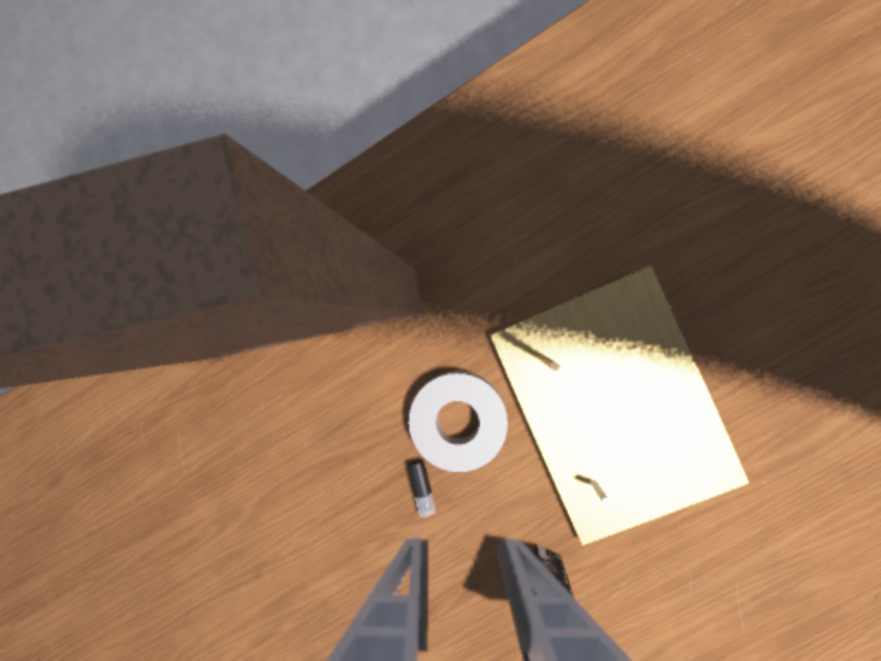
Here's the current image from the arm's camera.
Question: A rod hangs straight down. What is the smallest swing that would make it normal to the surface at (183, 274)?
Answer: ~0°.

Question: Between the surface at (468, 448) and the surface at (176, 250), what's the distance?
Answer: ~26.3 centimeters.

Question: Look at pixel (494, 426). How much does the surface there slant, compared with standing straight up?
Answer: ~90°.

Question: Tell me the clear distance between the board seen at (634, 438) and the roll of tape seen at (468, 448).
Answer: ~1.1 centimeters.

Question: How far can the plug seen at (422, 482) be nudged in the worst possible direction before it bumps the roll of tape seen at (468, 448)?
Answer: ~0.7 centimeters.

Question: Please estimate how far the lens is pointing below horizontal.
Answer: ~84°.

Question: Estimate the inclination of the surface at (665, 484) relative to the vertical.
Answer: ~90°.

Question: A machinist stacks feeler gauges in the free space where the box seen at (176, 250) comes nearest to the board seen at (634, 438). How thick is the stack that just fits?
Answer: ~5.2 centimeters.

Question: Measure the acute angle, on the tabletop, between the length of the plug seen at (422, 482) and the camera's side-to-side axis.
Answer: ~76°.

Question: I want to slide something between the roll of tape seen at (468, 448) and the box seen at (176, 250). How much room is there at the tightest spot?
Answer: ~4.8 centimeters.

